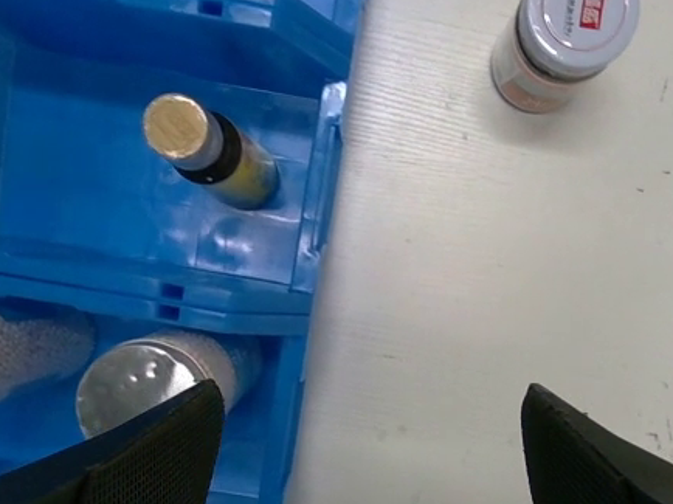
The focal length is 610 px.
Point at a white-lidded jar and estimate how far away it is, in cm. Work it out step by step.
Position in the image: (576, 19)
Opposite edges: (519, 6), (612, 60)
Apparent size = √((612 - 519)² + (60 - 6)²) = 108 px
True size ≈ 5.7 cm
Depth = focal length · true size / apparent size = 610 · 5.7 / 108 = 32.2 cm
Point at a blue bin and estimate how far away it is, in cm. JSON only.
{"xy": [39, 53], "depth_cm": 39.4}
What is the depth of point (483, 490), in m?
0.439
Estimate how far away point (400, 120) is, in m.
0.411
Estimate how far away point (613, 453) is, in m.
0.099
